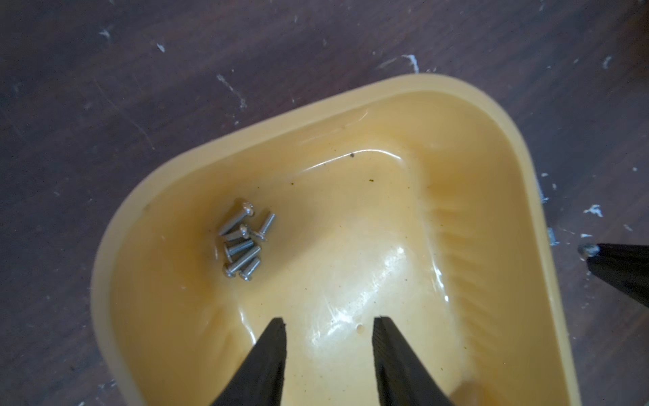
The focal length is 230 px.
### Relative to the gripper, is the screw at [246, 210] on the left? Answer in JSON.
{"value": true}

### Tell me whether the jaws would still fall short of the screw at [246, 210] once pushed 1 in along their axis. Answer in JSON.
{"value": true}

